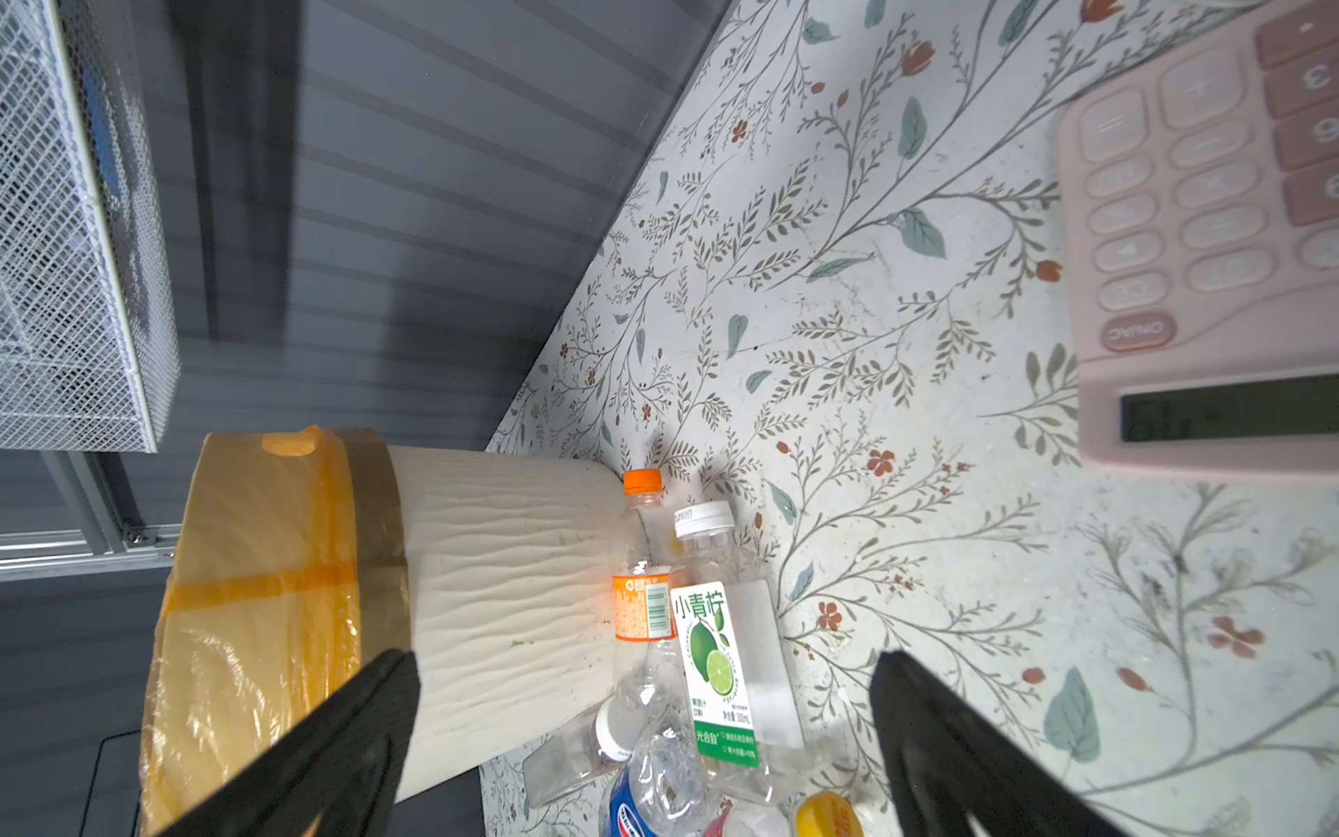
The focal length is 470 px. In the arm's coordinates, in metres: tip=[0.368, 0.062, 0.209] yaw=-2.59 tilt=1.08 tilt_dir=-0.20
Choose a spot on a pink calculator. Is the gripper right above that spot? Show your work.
Pink calculator: pixel (1201, 144)
Spot straight below the gripper: (996, 577)
Gap right in the picture: about 0.081 m
Gap up in the picture: about 0.141 m
Picture right, in the arm's axes = (cos(yaw), sin(yaw)) = (cos(-2.59), sin(-2.59)) = (-0.852, -0.524)
Picture up, in the arm's axes = (-sin(yaw), cos(yaw)) = (0.524, -0.852)
Move = gap right * picture right + gap up * picture up = 0.081 * (-0.852, -0.524) + 0.141 * (0.524, -0.852) = (0.005, -0.163) m
Goal = tip + move = (0.368, 0.062) + (0.005, -0.163) = (0.373, -0.101) m
Distance to move = sqrt(0.005^2 + (-0.163)^2) = 0.163 m
Lined up (within 0.02 m)? 0.163 >= 0.02, so no
